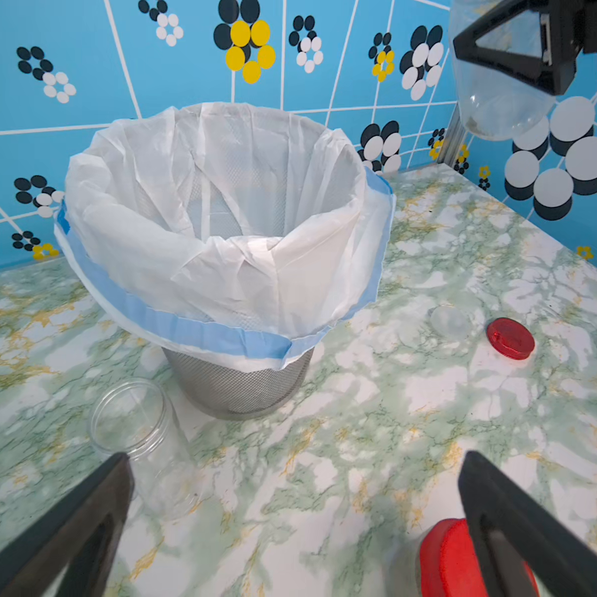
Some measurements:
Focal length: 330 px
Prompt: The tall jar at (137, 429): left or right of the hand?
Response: left

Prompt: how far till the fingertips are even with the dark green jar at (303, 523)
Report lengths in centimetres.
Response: not in frame

